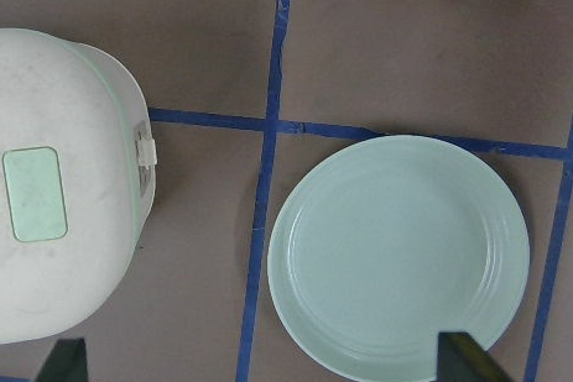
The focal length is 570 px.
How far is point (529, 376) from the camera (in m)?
0.476
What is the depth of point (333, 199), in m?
0.447
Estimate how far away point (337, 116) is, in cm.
45.2
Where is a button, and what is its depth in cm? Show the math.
Location: (32, 176)
Opposite edges: (29, 149), (41, 240)
Span in the image = √((41 - 29)² + (240 - 149)²) = 92 px
Physical span ≈ 4.4 cm
Distance from the camera = focal length × physical span / span in the image = 570 × 4.4 / 92 = 27.3 cm
